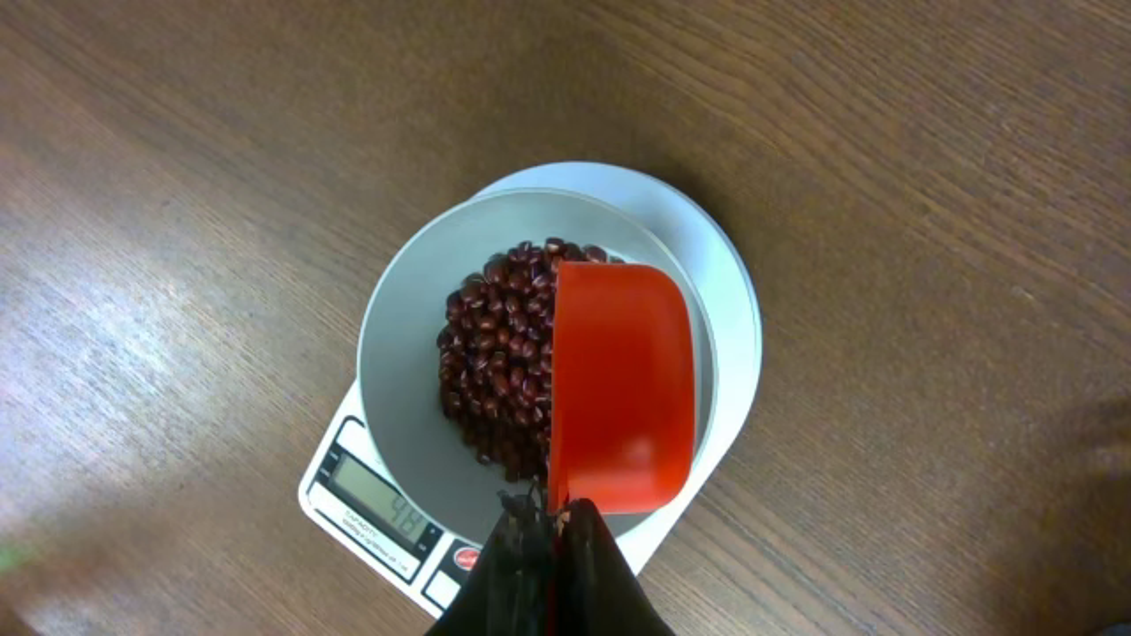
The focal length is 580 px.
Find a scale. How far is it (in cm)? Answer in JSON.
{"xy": [417, 555], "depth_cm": 26.6}
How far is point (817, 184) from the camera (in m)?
0.248
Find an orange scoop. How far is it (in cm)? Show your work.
Position in the image: (622, 433)
Edges: (621, 513), (627, 266)
Apparent span = sqrt((627 - 621)^2 + (513 - 266)^2) = 247 px
Physical span ≈ 5.1 cm
Depth = focal length * physical span / apparent span = 580 * 5.1 / 247 = 12.0 cm
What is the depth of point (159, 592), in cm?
31.4
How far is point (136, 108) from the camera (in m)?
0.313
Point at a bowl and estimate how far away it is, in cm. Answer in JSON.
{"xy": [449, 486], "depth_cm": 20.5}
